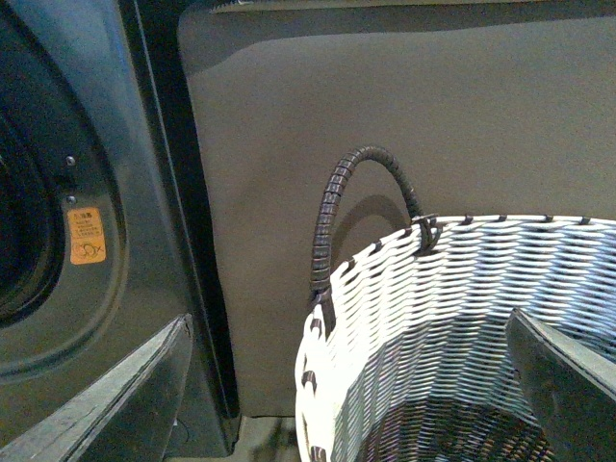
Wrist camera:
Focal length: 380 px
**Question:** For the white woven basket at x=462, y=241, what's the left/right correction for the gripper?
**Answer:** 133 millimeters right

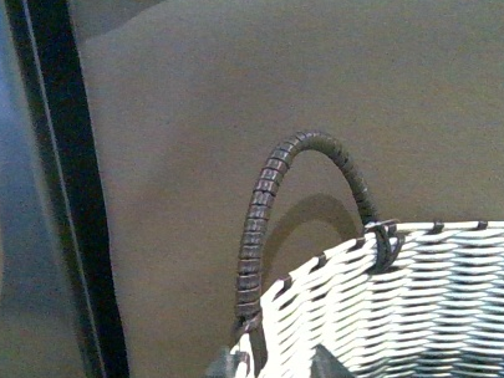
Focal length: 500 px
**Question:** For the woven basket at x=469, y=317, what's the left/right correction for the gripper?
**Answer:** 187 millimeters right

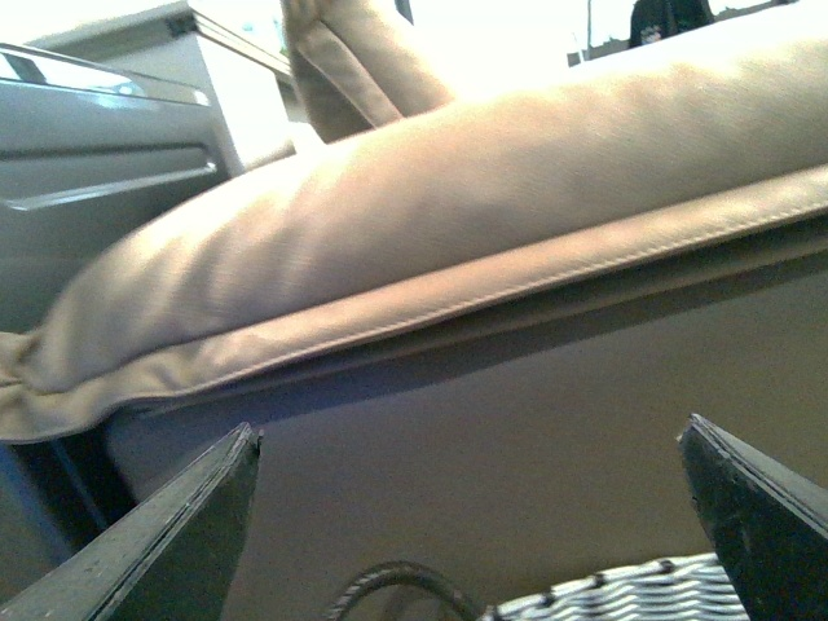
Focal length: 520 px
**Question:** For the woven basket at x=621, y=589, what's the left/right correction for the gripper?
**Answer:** 124 millimeters right

